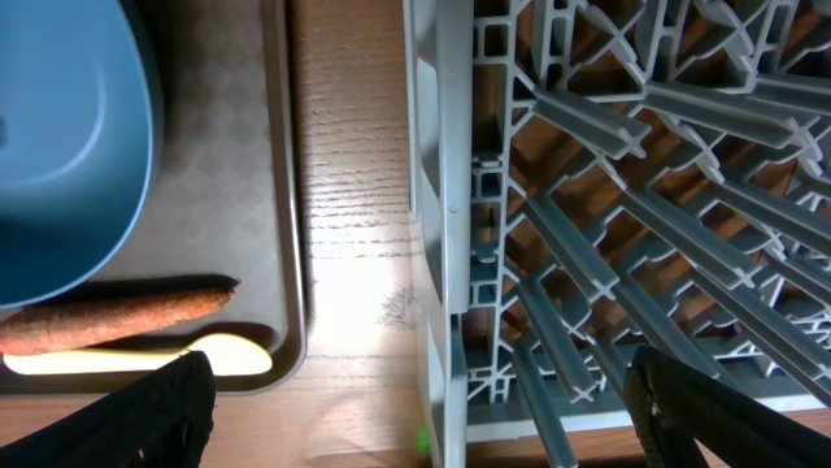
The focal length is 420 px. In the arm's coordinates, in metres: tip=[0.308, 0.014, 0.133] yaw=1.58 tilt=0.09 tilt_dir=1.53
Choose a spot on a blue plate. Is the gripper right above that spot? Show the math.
Blue plate: pixel (79, 79)
Going straight down, the gripper lands at: (389, 182)
Error right in the picture ≈ -0.139 m
Error up in the picture ≈ 0.054 m
Picture right, in the arm's axes = (cos(yaw), sin(yaw)) = (cos(1.58), sin(1.58)) = (-0.009, 1.000)
Picture up, in the arm's axes = (-sin(yaw), cos(yaw)) = (-1.000, -0.009)
Move = error right · picture right + error up · picture up = -0.139 · (-0.009, 1.000) + 0.054 · (-1.000, -0.009) = (-0.053, -0.139) m
Goal = tip + move = (0.308, 0.014) + (-0.053, -0.139) = (0.255, -0.125) m
Length of the move = √((-0.053)² + (-0.139)²) = 0.149 m
Lined up (within 0.02 m)? 0.149 ≥ 0.02, so no
